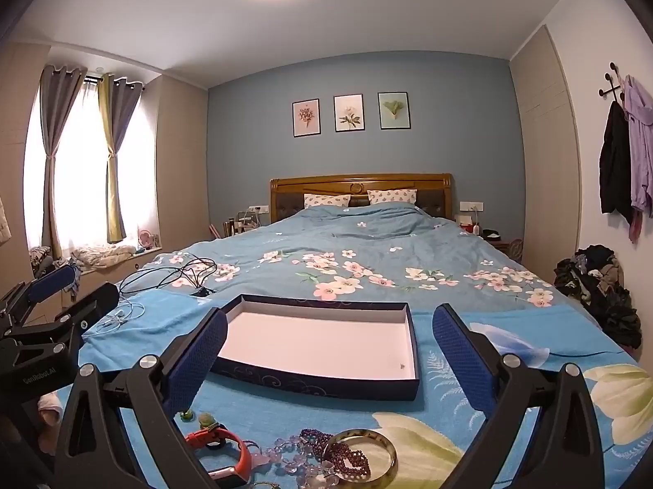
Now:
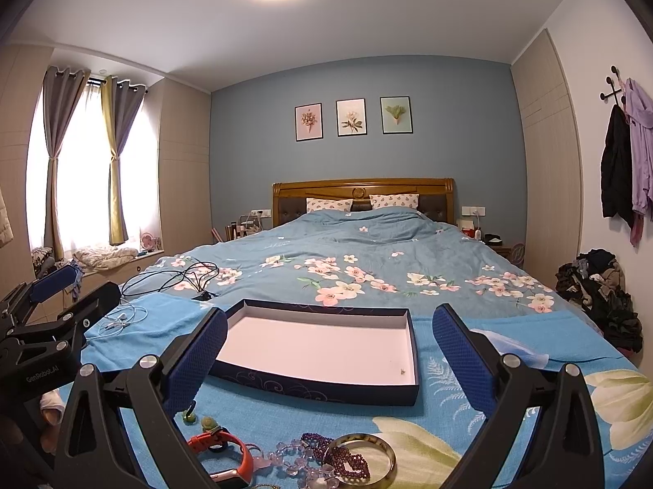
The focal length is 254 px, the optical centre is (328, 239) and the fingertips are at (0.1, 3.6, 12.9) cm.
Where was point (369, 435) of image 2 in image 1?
[369, 431]
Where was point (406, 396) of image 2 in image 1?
[406, 391]
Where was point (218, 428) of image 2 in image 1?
[215, 425]
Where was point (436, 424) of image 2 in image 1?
[437, 420]
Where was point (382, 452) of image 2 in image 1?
[382, 448]
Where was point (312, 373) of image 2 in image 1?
[311, 368]
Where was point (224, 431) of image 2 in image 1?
[221, 428]
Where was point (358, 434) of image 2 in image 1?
[358, 430]
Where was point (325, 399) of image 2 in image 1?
[324, 394]
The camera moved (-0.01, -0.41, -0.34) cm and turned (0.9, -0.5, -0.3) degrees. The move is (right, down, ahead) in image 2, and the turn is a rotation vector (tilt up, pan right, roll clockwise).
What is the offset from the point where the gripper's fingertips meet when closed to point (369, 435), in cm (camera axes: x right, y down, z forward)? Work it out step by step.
In image 1: (369, 431)
Lens distortion: too large to triangulate
Depth by eye: about 17.4 cm
Right of the camera: about 3.7 cm
Down from the camera: about 17.6 cm
From the fingertips = (right, down, depth) - fingertips = (3.7, 17.6, 17.4) - (0.1, 3.6, 12.9) = (3.6, 14.0, 4.5) cm
Would the fingertips close on that exact spot? no
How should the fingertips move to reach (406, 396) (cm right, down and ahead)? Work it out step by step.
In image 1: (406, 391)
Lens distortion: too large to triangulate
Depth by eye: about 21.4 cm
Right of the camera: about 8.0 cm
Down from the camera: about 16.1 cm
From the fingertips = (right, down, depth) - fingertips = (8.0, 16.1, 21.4) - (0.1, 3.6, 12.9) = (7.9, 12.5, 8.5) cm
Would the fingertips close on that exact spot? no
